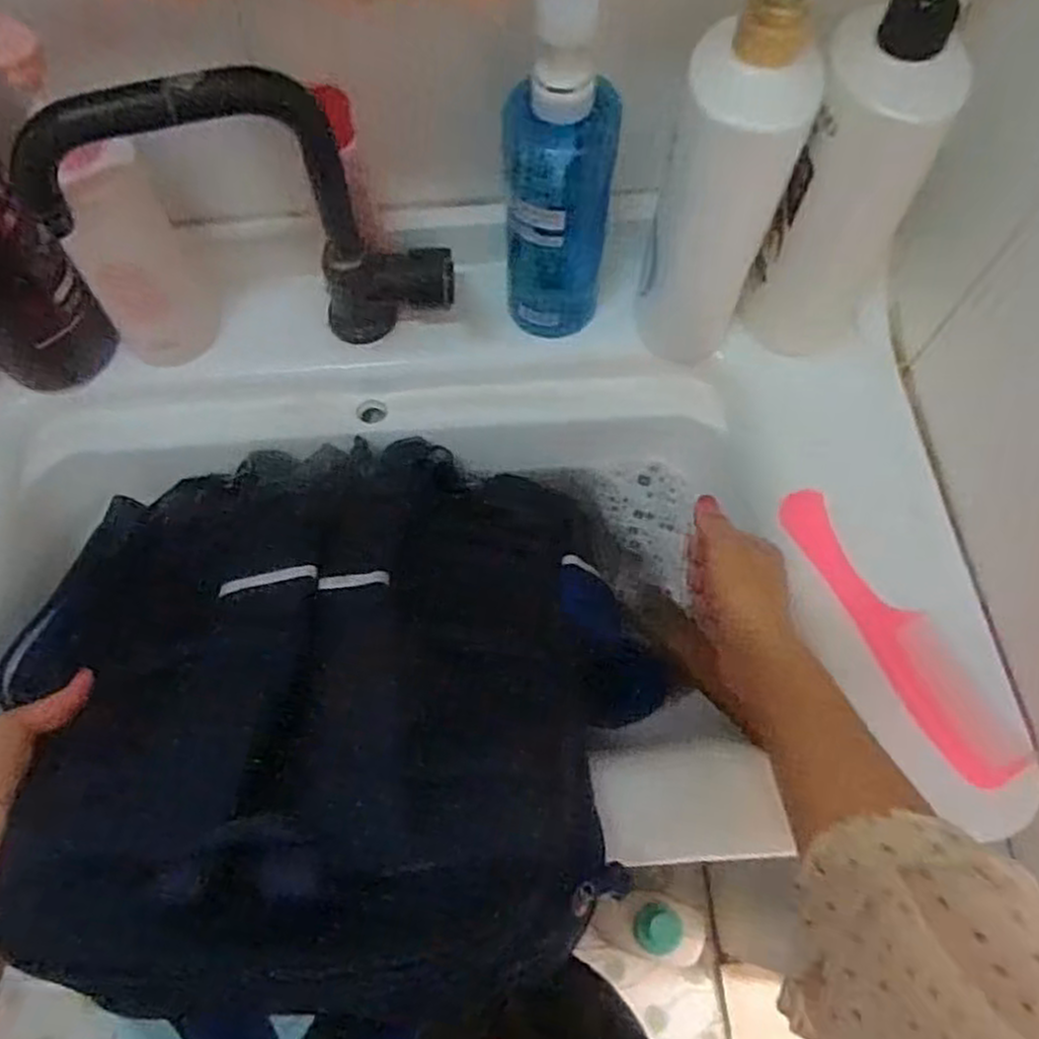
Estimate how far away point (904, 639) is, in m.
0.50
